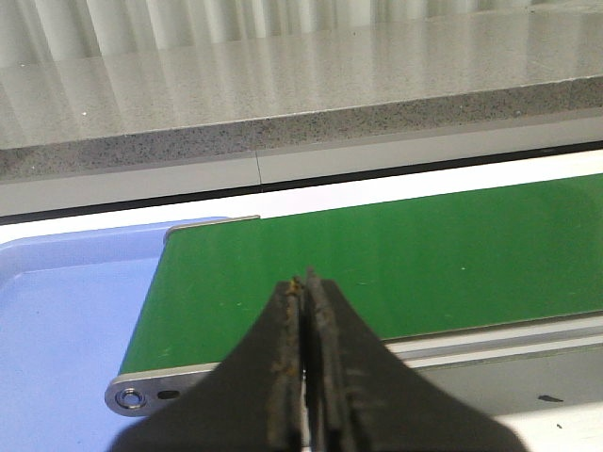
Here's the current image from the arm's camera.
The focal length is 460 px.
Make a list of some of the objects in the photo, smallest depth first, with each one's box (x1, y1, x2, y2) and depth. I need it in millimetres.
- green board: [121, 175, 603, 373], 300 mm
- blue plastic tray: [0, 220, 192, 452], 411 mm

